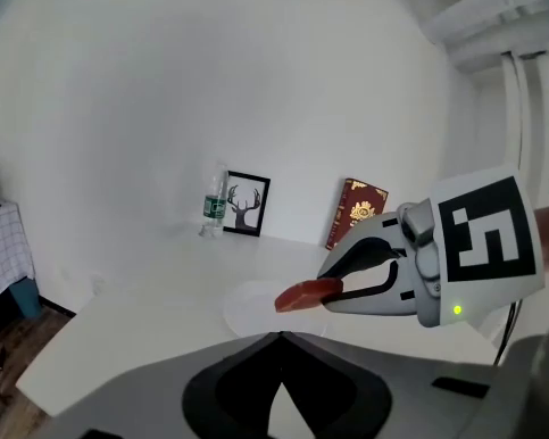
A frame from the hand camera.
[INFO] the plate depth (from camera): 24.0 cm.
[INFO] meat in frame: Yes.
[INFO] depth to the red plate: Not visible.
